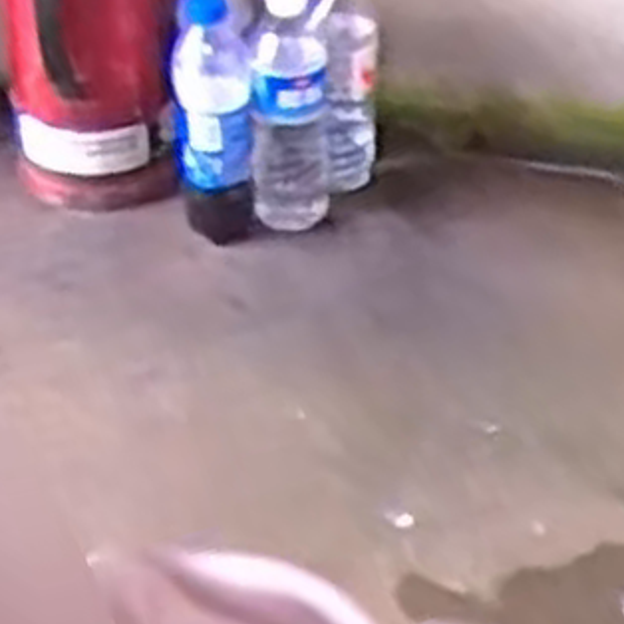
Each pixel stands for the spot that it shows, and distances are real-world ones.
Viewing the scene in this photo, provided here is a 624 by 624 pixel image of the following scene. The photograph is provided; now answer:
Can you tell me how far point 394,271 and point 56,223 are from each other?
30.4 centimetres

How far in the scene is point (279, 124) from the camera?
1.267 m

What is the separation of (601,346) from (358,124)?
0.307 metres

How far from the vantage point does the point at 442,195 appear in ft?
4.577

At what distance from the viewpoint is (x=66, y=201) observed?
52.87 inches

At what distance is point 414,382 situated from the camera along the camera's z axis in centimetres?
116.5

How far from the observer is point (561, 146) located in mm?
1428

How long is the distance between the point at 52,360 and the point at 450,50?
462 millimetres

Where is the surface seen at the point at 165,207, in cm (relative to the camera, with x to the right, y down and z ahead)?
(-12.8, -9.1, 133.1)

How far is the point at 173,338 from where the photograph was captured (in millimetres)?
1268

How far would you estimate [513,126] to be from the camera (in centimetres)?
142.4

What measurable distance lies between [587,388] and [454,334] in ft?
0.370

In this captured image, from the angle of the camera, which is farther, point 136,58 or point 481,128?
point 481,128

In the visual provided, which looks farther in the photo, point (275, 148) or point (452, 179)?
point (452, 179)

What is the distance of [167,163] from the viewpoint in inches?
52.26

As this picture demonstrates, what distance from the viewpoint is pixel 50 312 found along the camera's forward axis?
4.204 ft

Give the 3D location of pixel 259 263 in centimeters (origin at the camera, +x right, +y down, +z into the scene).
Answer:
(-4.5, -4.2, 131.0)

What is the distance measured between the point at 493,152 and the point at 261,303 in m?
0.296

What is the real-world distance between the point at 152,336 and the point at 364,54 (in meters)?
0.303

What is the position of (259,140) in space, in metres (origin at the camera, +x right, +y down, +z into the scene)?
(-0.044, -0.144, 1.277)

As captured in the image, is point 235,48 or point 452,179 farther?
point 452,179
